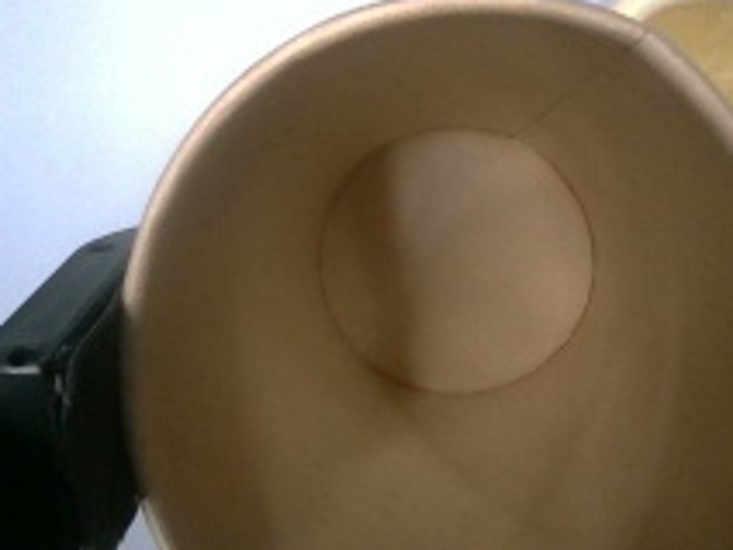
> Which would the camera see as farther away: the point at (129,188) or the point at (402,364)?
point at (129,188)
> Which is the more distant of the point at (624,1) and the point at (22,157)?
point at (22,157)
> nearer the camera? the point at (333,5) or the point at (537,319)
point at (537,319)
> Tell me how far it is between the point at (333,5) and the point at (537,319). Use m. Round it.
0.22
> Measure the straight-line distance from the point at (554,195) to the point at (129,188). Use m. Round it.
0.24
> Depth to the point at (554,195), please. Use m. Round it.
0.13
